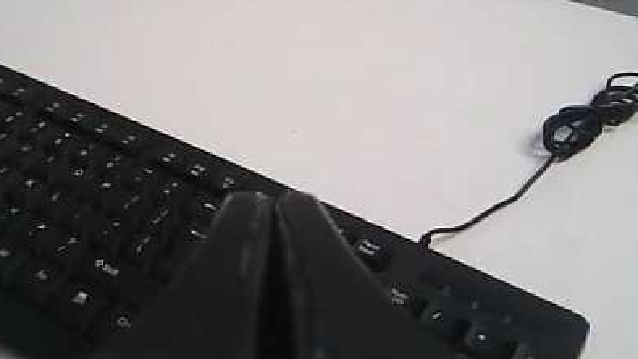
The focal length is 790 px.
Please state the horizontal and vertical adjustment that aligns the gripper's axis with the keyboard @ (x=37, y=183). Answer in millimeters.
109 mm to the left / 118 mm down.
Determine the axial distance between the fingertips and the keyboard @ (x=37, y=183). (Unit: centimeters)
About 25.1 cm.
